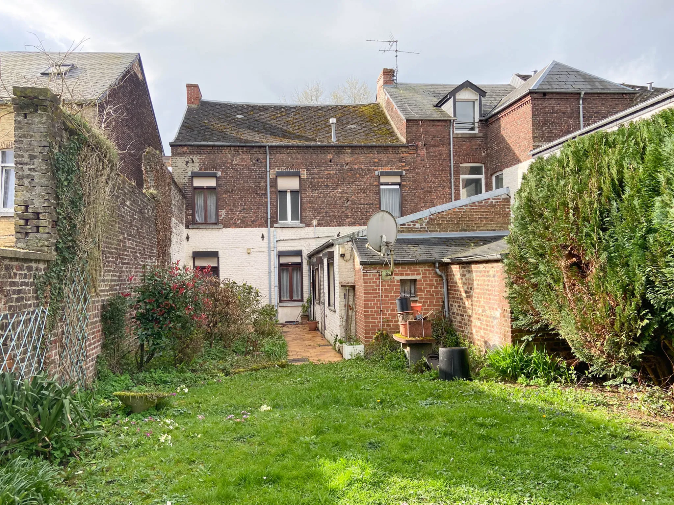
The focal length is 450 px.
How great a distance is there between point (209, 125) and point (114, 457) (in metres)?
16.7

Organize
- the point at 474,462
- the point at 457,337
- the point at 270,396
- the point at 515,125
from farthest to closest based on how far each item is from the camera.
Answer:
the point at 515,125 > the point at 457,337 > the point at 270,396 > the point at 474,462

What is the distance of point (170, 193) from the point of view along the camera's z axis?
1487 cm

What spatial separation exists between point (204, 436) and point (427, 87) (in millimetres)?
19591

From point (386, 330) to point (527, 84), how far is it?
489 inches

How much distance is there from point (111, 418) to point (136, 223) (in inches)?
214

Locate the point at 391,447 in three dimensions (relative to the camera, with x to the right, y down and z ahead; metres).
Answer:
(0.57, 2.03, 4.73)

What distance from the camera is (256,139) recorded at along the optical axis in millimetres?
18781

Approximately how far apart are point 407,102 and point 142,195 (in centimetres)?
1306

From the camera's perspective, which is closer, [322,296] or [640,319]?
[640,319]

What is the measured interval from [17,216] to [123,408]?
111 inches

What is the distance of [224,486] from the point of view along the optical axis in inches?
157

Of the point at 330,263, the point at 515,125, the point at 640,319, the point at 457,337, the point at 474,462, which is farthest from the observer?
the point at 515,125

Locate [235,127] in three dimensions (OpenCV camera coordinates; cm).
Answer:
(-437, -539, 1950)

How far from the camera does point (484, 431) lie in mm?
5047

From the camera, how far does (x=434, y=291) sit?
1036 centimetres

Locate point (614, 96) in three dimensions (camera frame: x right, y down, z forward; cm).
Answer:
(1011, -568, 1653)

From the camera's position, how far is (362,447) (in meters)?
4.77

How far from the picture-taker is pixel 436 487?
391 cm

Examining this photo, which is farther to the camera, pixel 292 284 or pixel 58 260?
pixel 292 284

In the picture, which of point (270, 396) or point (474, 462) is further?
point (270, 396)

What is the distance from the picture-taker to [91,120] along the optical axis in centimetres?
770

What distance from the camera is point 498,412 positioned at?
5586mm
